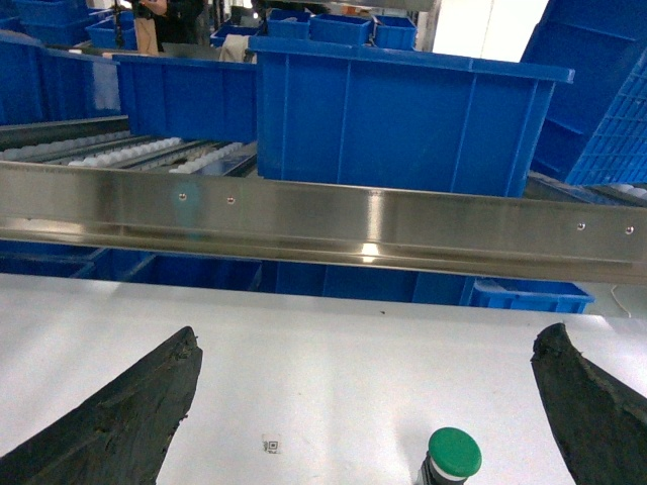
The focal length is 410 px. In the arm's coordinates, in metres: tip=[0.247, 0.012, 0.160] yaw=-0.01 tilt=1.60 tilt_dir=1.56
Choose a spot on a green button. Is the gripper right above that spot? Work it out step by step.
Green button: at (454, 455)
Spot straight below the gripper: below the image
Error right in the image ≈ 0.085 m
Error up in the image ≈ 0.101 m
Image right, in the arm's axes = (cos(yaw), sin(yaw)) = (cos(-0.01), sin(-0.01)) = (1.000, -0.010)
Image up, in the arm's axes = (-sin(yaw), cos(yaw)) = (0.010, 1.000)
Move = error right × image right + error up × image up = 0.085 × (1.000, -0.010) + 0.101 × (0.010, 1.000) = (0.086, 0.100) m
New position = tip + move = (0.247, 0.012) + (0.086, 0.100) = (0.333, 0.112) m
Length of the move = √(0.086² + 0.100²) = 0.132 m
Lined up (within 0.02 m)? 0.132 ≥ 0.02, so no
